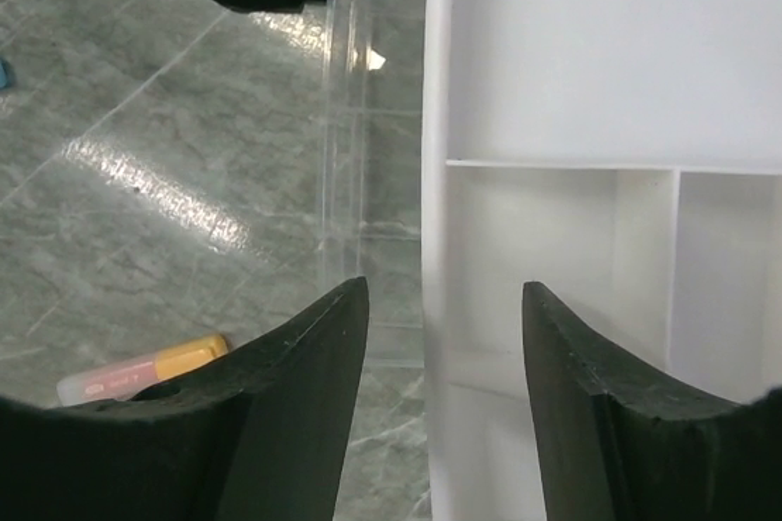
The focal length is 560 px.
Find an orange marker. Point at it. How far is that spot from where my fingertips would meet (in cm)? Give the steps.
Where the fingertips would meet: pixel (441, 292), depth ≈ 14.9 cm
Orange marker: pixel (120, 380), depth ≈ 37.4 cm
Forward = object depth - fingertip depth = 37.4 - 14.9 = 22.5 cm
Right of the fingertips ≈ -22.7 cm
Down from the fingertips ≈ 8.9 cm
Total distance = √(forward² + right² + down²) = √(22.5² + (-22.7)² + 8.9²) = 33.2 cm
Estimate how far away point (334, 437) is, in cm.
11.3
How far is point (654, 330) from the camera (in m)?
0.17
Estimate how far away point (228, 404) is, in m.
0.07
